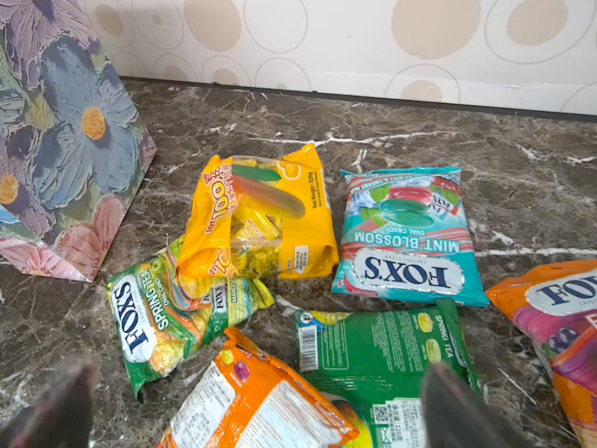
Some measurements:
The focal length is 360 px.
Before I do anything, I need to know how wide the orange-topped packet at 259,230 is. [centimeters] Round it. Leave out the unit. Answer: 15
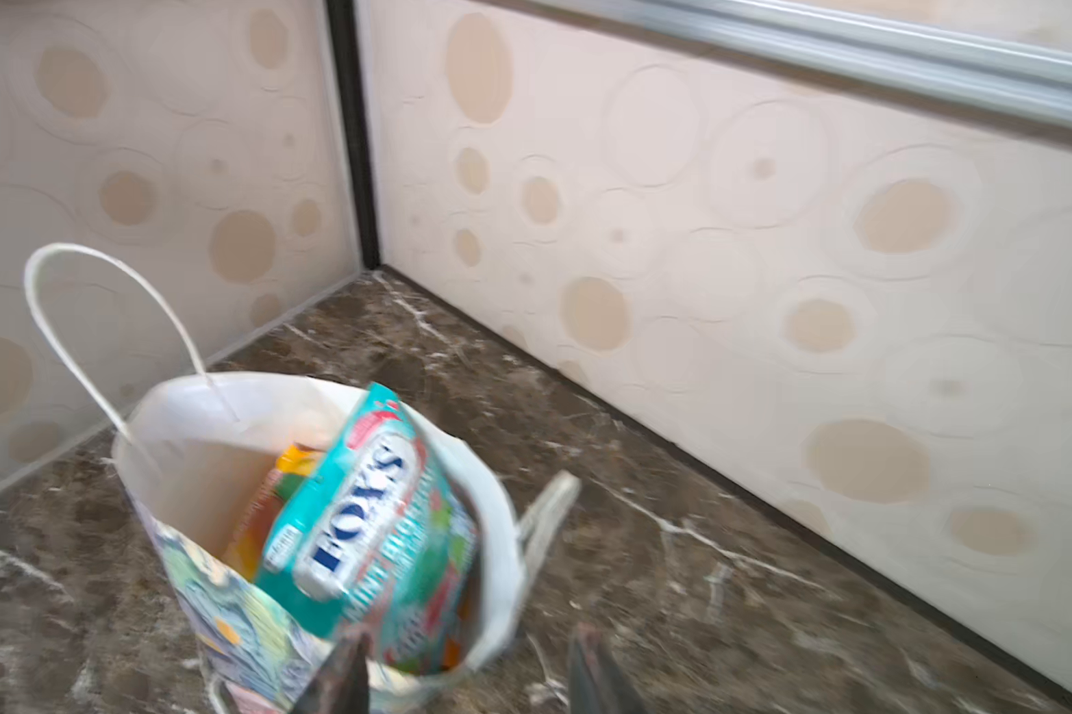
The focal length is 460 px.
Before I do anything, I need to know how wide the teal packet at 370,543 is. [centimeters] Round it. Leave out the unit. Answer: 12
